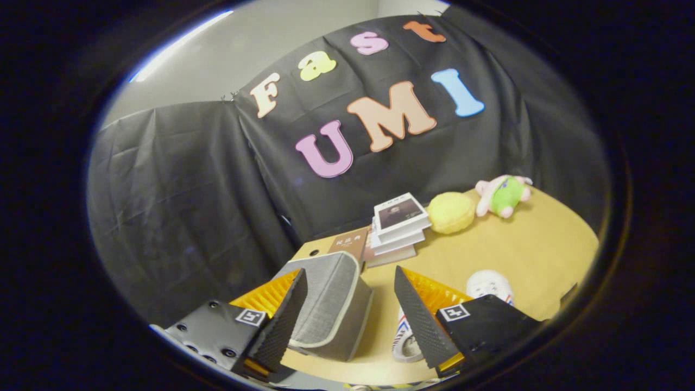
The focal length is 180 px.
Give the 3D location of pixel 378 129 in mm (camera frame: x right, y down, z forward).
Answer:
(139, -436, 850)

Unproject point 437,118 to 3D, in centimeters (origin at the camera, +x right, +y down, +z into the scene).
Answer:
(43.2, -48.5, 73.0)

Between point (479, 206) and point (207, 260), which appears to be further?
point (207, 260)

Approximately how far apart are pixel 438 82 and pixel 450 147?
1.393ft

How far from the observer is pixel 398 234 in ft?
1.682

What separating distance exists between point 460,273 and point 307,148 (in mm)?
1044

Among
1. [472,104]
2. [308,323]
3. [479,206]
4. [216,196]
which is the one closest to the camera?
[308,323]

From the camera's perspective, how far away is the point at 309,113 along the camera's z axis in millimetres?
933

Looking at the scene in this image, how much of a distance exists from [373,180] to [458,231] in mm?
582

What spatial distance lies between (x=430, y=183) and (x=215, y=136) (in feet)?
4.846

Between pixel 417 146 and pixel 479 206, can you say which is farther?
pixel 417 146

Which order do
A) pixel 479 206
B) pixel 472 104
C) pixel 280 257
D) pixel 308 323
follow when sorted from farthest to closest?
pixel 280 257 → pixel 472 104 → pixel 479 206 → pixel 308 323

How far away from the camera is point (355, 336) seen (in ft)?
0.905

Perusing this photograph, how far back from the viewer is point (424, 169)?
86.1 cm

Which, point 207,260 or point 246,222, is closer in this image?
point 207,260

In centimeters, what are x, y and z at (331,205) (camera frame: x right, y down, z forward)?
(-12.8, 1.8, 109.7)

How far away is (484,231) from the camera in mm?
431

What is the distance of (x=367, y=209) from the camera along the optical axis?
1044 mm

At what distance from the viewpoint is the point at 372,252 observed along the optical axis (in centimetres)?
57.6

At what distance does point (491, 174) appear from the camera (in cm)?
73.9

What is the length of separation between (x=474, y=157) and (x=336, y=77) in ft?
3.039

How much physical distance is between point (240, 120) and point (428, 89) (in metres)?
1.390

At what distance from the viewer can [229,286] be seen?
2.290ft
